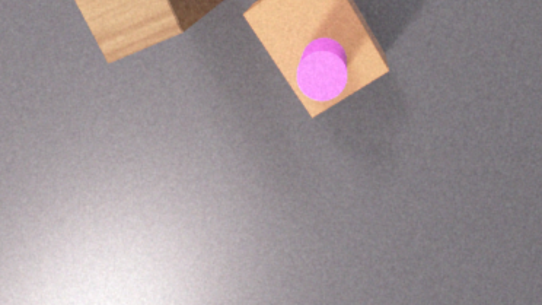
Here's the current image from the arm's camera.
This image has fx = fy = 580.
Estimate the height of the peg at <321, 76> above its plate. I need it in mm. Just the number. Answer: 32
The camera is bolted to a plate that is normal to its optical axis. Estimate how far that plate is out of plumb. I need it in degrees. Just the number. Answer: 67
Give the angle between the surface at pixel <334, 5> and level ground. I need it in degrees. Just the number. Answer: 0
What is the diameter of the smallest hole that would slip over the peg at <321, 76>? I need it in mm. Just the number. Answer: 26
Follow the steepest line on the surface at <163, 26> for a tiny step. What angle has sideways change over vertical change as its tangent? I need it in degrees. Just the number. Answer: 90
